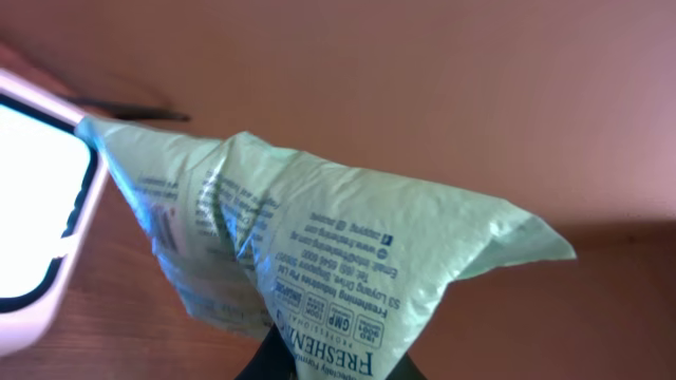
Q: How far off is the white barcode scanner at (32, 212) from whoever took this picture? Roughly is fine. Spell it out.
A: Fifteen centimetres.
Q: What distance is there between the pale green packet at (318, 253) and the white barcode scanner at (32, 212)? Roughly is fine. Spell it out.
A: Fifteen centimetres.
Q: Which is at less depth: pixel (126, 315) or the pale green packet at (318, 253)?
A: The pale green packet at (318, 253).
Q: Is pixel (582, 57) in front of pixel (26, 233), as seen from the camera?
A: Nope.
